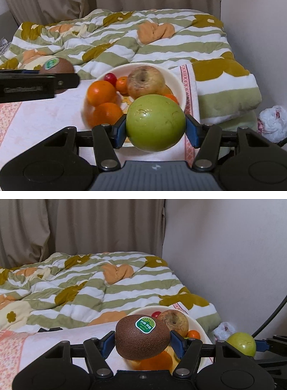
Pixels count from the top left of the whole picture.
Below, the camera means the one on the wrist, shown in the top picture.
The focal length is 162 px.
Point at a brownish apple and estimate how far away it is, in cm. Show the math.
Pixel: (146, 81)
Edge pixels: (126, 84), (164, 78)
Size in pixels = √((164 − 126)² + (84 − 78)²) = 38 px
True size ≈ 6.9 cm
Depth = focal length × true size / size in pixels = 162 × 6.9 / 38 = 29.4 cm
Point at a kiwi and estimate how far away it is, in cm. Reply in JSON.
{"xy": [55, 66], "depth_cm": 17.6}
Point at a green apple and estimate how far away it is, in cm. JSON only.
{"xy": [155, 123], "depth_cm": 10.9}
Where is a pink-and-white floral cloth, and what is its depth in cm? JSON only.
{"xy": [45, 117], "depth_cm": 31.0}
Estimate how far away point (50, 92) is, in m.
0.11
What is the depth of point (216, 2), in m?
1.14
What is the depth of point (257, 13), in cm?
65.2
